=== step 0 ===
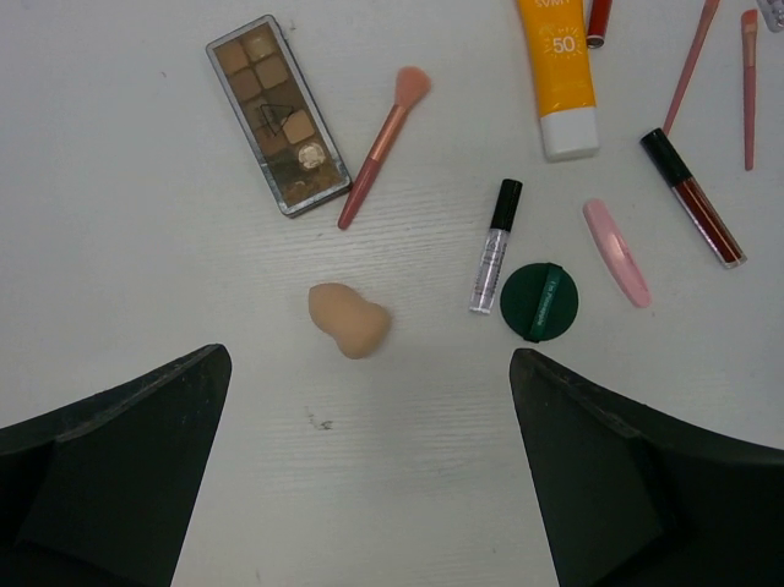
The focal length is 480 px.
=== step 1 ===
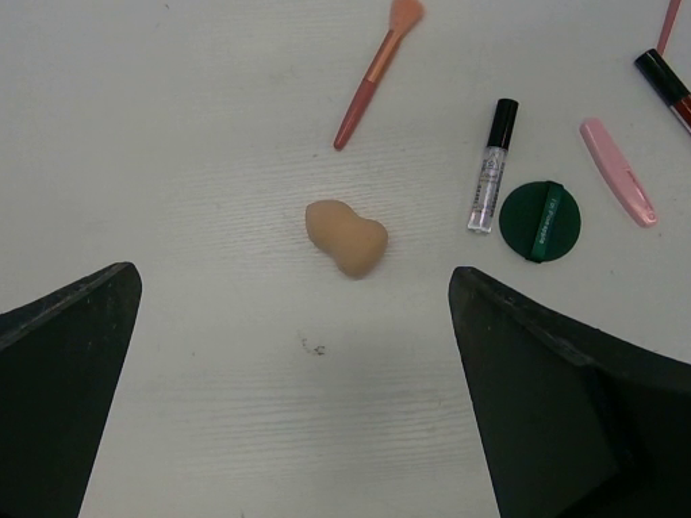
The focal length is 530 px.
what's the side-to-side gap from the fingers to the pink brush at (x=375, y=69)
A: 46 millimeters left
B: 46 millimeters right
B
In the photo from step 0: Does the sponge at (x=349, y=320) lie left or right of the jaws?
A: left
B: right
A
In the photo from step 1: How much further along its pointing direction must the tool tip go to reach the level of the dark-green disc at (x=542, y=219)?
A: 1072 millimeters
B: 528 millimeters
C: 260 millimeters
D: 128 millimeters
D
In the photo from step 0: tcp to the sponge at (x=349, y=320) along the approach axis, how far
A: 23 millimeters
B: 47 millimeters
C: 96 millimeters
C
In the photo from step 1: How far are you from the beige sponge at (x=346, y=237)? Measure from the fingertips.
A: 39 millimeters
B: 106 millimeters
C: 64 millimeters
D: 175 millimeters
D
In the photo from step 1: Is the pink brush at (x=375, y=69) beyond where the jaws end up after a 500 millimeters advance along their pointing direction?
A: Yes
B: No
B
